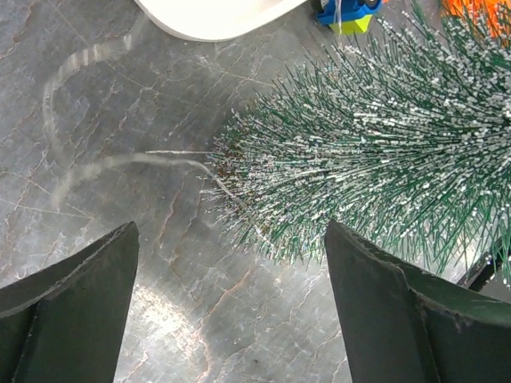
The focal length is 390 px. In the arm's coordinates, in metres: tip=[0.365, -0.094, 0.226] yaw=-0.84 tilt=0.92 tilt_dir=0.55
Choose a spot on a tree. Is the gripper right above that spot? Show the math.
Tree: pixel (426, 139)
Where the gripper would land: (180, 208)
Error right in the picture ≈ 0.072 m
Error up in the picture ≈ 0.035 m
Picture right, in the arm's axes = (cos(yaw), sin(yaw)) = (cos(-0.84), sin(-0.84)) = (0.667, -0.745)
Picture up, in the arm's axes = (-sin(yaw), cos(yaw)) = (0.745, 0.667)
Move = error right × picture right + error up × picture up = 0.072 × (0.667, -0.745) + 0.035 × (0.745, 0.667) = (0.074, -0.030) m
Target = tip + move = (0.365, -0.094) + (0.074, -0.030) = (0.439, -0.124) m
Length of the move = √(0.074² + (-0.030)²) = 0.080 m
Lined up (within 0.02 m)? 0.080 ≥ 0.02, so no
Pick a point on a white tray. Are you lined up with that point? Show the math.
White tray: pixel (211, 7)
Where the gripper would land: (180, 208)
Error right in the picture ≈ 0.027 m
Error up in the picture ≈ 0.189 m
Picture right, in the arm's axes = (cos(yaw), sin(yaw)) = (cos(-0.84), sin(-0.84)) = (0.667, -0.745)
Picture up, in the arm's axes = (-sin(yaw), cos(yaw)) = (0.745, 0.667)
Move = error right × picture right + error up × picture up = 0.027 × (0.667, -0.745) + 0.189 × (0.745, 0.667) = (0.159, 0.106) m
Target = tip + move = (0.365, -0.094) + (0.159, 0.106) = (0.524, 0.012) m
Length of the move = √(0.159² + 0.106²) = 0.191 m
Lined up (within 0.02 m)? 0.191 ≥ 0.02, so no
